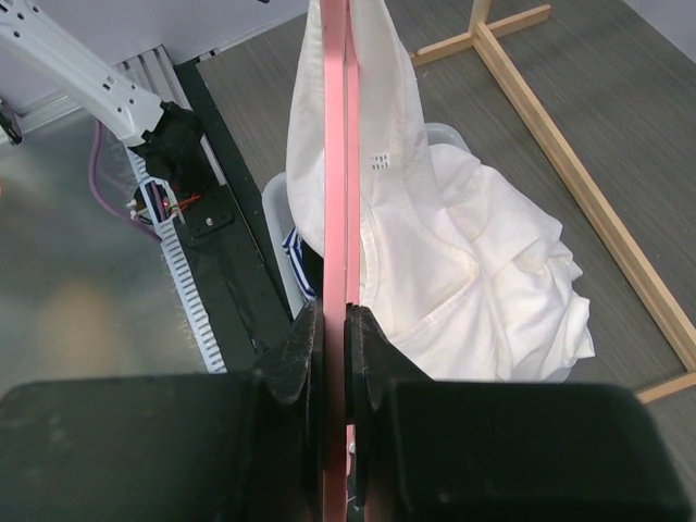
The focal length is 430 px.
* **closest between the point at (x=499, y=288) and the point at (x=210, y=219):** point at (x=499, y=288)
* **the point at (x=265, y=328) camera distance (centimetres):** 58.0
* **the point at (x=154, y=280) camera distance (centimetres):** 62.1
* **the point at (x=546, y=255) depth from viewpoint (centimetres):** 40.5
